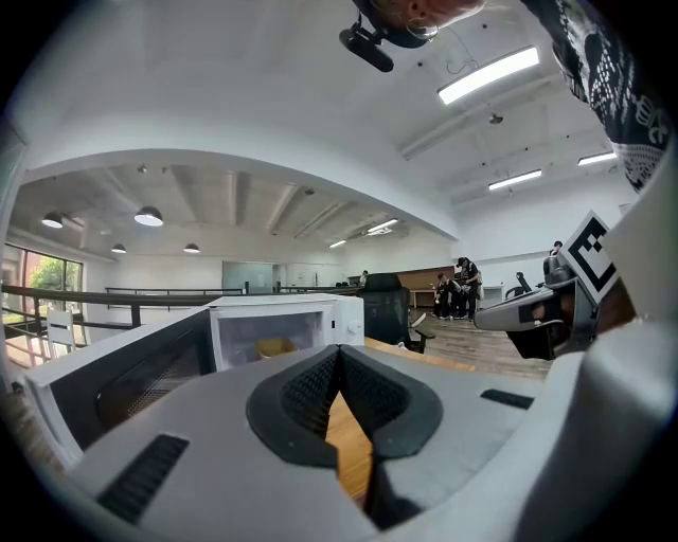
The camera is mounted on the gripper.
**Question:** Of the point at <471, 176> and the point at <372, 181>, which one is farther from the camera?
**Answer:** the point at <471, 176>

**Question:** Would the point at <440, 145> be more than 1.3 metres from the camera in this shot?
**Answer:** yes

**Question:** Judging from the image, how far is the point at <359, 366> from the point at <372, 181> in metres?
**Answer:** 2.35 metres

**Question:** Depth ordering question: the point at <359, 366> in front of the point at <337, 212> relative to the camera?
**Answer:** yes

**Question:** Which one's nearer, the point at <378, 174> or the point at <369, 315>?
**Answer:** the point at <369, 315>

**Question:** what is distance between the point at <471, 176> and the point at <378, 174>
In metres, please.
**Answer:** 3.00 metres

